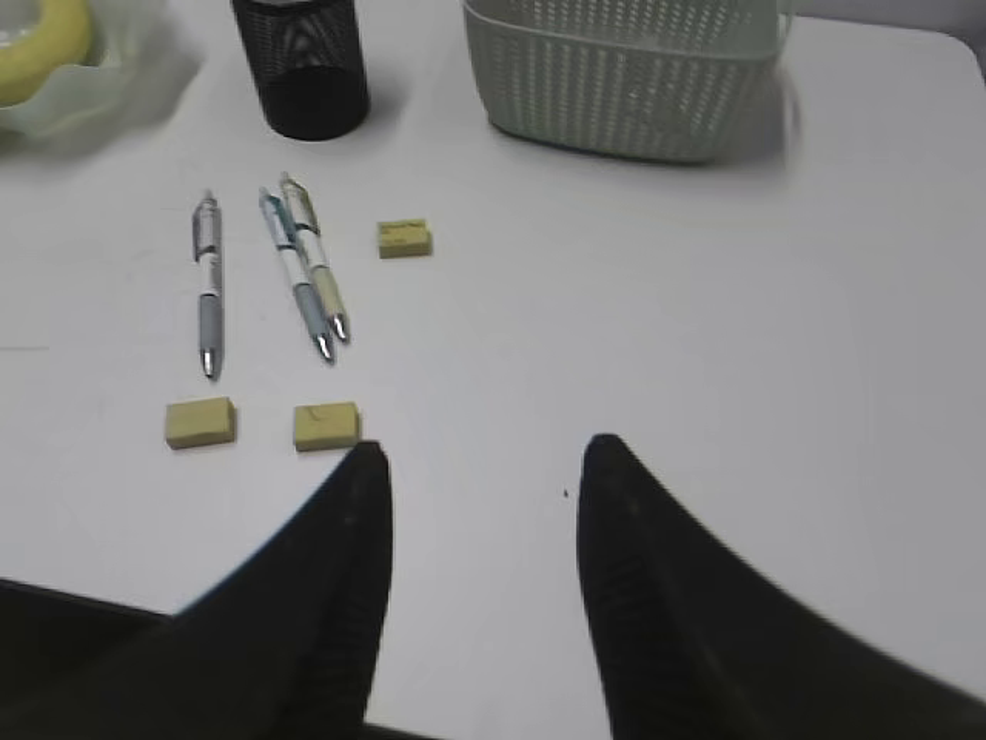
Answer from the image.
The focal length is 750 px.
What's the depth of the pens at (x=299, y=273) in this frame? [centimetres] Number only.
44.0
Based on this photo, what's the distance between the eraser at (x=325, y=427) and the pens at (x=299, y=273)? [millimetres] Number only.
108
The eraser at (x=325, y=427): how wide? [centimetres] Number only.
2.2
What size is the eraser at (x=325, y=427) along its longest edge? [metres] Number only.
0.032
